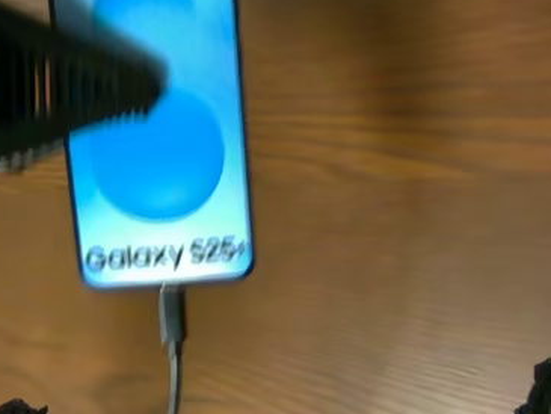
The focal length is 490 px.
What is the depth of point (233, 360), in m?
0.403
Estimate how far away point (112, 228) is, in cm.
20.2
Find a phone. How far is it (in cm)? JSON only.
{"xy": [159, 162], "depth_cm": 19.8}
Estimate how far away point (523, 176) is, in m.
0.279
